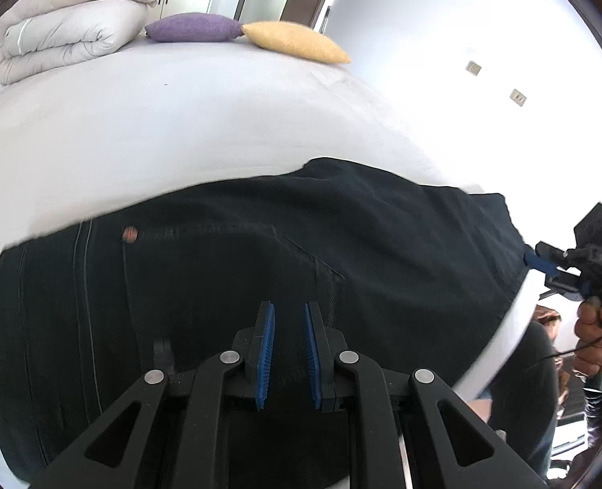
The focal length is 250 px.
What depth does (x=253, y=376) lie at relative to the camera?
0.225 ft

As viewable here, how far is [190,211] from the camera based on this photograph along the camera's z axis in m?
0.186

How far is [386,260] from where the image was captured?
22.4 cm

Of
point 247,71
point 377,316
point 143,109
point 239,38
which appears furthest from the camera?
point 239,38

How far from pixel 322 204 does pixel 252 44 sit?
1.006m

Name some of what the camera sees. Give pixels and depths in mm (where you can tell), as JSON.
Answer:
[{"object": "white bed", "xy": [175, 147], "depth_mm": 274}, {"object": "purple cushion", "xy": [193, 27]}, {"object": "folded pale quilt", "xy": [58, 35]}, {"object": "yellow cushion", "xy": [296, 41], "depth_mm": 724}, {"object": "small copper rivet", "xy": [130, 234]}, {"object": "dark navy denim pants", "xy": [255, 268]}]

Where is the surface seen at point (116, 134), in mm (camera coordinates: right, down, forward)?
(-260, -158, 258)

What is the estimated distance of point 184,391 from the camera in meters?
0.060

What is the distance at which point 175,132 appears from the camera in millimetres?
291

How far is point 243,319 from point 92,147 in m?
0.315

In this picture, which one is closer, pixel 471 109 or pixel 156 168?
pixel 156 168

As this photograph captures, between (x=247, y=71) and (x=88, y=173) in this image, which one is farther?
(x=247, y=71)

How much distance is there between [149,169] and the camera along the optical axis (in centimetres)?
24.1

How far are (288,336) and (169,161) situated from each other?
24.1 centimetres

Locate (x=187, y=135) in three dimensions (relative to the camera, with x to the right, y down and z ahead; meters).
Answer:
(-0.154, -0.150, 0.294)

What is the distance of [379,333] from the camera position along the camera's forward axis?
175 mm

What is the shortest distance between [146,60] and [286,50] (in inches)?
20.58

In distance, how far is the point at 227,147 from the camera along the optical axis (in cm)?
29.9
